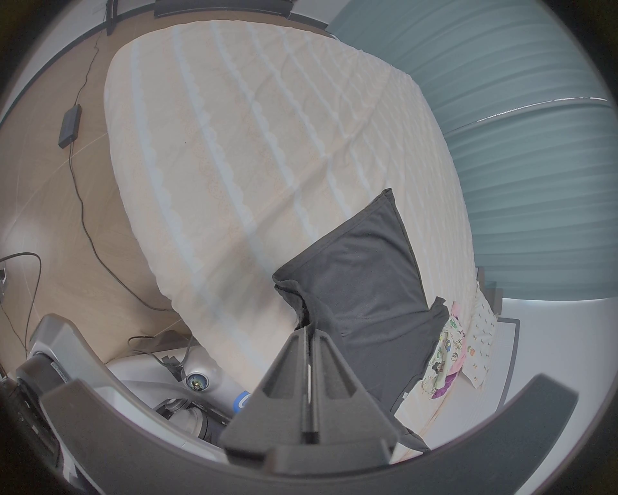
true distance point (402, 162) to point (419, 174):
11 centimeters.
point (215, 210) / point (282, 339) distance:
18 centimeters.
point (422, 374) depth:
41 centimeters.
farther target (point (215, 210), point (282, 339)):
Point (282, 339).
